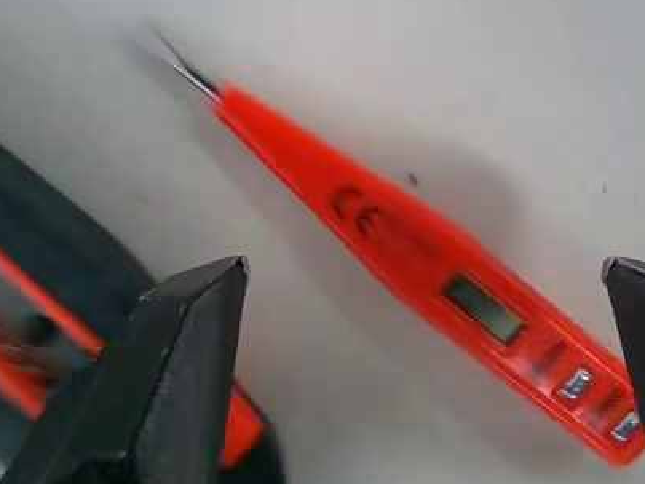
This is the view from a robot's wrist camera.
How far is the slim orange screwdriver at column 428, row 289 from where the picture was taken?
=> 108 mm
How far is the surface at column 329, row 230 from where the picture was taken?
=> 114 mm
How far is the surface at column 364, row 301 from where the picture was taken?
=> 117 mm
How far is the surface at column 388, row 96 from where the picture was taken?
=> 111 mm
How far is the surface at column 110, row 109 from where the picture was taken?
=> 110 mm
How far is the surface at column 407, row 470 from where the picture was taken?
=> 123 mm
